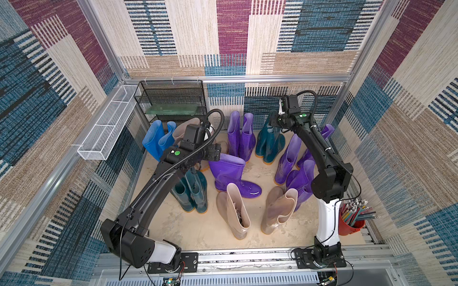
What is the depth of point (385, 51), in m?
0.763
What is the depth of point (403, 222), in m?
0.712
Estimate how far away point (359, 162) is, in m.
0.942
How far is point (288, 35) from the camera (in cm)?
81.0
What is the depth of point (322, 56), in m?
0.891
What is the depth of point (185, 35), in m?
0.805
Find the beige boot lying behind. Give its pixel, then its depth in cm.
(285, 202), 65.3 cm
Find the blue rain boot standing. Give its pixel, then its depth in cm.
(154, 134), 84.4 cm
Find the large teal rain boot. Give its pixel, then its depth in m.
(199, 192), 0.663 m
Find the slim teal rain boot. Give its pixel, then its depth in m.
(182, 193), 0.663 m
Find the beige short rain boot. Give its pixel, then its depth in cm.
(230, 201), 63.9 cm
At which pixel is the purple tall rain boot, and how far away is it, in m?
(234, 134), 0.864 m
